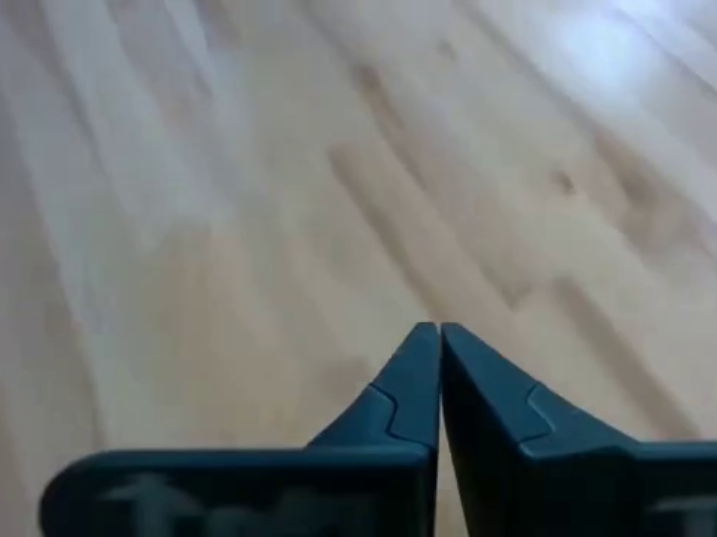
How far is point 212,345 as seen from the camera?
0.282 metres

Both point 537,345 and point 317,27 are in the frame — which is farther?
point 317,27

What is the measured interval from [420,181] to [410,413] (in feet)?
0.879

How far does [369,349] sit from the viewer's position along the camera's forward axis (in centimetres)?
27.4

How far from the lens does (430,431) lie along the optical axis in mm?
62

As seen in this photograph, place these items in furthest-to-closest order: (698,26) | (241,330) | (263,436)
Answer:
1. (698,26)
2. (241,330)
3. (263,436)

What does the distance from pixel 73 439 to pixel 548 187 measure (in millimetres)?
311

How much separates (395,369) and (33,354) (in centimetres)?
28.0

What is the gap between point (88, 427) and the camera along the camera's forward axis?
0.877ft

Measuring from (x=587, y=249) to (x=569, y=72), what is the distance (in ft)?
0.497

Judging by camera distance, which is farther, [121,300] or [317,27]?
[317,27]

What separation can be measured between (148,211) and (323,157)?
11.7 cm

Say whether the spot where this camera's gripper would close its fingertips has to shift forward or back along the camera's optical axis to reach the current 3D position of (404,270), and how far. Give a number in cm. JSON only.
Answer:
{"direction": "forward", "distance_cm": 18.5}

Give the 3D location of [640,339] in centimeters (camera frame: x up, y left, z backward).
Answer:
(-4.0, -16.0, -26.4)

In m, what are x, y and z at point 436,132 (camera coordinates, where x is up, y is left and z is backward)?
(0.095, -0.055, -0.337)

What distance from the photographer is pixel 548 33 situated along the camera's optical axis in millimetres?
372

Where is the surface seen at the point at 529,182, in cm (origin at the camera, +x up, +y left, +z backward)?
(5.7, -11.3, -31.4)

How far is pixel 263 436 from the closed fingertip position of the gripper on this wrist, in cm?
18.0

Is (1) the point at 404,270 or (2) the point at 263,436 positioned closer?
(2) the point at 263,436

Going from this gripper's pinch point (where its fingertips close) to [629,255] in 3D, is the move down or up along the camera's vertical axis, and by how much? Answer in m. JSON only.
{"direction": "up", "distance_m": 0.026}

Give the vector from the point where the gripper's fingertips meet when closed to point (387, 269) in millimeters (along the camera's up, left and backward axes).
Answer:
(17, 2, -186)

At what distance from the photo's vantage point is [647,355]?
0.851 feet

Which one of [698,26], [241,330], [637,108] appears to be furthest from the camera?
[698,26]

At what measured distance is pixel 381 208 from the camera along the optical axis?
313 mm

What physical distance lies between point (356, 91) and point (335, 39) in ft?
0.189

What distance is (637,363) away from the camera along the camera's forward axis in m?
0.258

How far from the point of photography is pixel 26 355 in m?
0.288
